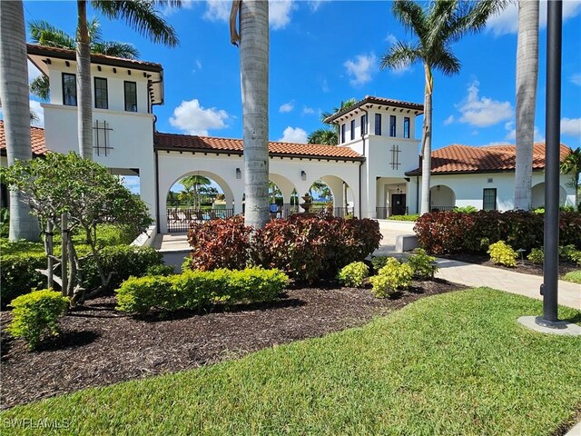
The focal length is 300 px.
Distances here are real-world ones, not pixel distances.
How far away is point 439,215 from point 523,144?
3911mm

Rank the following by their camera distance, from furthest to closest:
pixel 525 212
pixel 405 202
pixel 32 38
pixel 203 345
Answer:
pixel 405 202 > pixel 32 38 > pixel 525 212 > pixel 203 345

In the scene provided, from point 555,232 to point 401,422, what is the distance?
3.53 m

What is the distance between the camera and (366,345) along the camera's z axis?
142 inches

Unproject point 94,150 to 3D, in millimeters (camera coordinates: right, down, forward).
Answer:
(-9648, -3335, 14938)

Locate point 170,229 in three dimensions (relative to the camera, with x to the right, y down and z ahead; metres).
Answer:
(-7.27, 0.69, 18.31)

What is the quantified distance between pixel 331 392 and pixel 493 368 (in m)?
1.76

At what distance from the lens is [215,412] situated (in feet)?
8.09

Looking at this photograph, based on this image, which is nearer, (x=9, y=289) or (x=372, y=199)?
(x=9, y=289)

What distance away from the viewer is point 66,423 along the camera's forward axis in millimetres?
2338

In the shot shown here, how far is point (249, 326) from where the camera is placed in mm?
4227

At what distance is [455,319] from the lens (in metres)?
4.38

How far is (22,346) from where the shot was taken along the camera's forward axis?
3.60 meters

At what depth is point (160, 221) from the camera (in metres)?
16.8

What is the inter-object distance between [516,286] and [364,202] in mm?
16060

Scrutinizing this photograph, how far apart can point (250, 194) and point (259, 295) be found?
2296 millimetres

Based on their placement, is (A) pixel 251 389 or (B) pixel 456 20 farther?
(B) pixel 456 20

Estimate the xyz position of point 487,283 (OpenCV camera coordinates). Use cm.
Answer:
(441, 148, 679)

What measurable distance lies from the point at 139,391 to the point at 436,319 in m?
3.82

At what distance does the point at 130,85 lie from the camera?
50.7ft

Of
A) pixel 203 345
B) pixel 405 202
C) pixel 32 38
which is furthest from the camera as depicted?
pixel 405 202

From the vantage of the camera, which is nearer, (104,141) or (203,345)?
(203,345)

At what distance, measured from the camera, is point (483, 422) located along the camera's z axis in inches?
93.8
